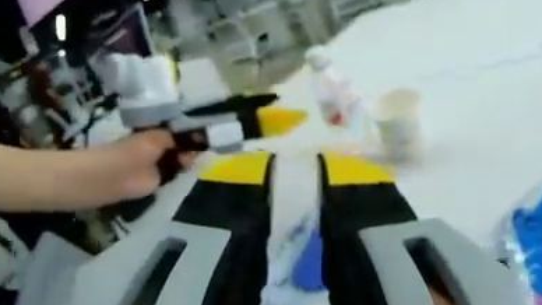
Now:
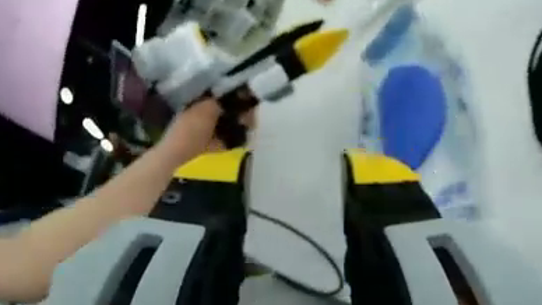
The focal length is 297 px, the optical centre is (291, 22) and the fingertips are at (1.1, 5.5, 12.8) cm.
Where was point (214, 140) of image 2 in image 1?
[153, 168]
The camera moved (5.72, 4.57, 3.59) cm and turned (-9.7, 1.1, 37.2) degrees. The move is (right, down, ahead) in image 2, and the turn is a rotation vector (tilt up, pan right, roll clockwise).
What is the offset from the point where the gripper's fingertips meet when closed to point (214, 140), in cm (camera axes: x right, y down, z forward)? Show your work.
Same point in image 1: (153, 168)
Lens distortion: too large to triangulate
Depth by eye: about 28.7 cm
Right of the camera: about -8.1 cm
Down from the camera: about 12.4 cm
Offset = (right, down, depth) - fingertips = (-8.1, 12.4, 28.7) - (1.1, 5.5, 12.8) = (-9.2, 6.9, 15.9) cm
If I closed now, would that point be between the fingertips? no
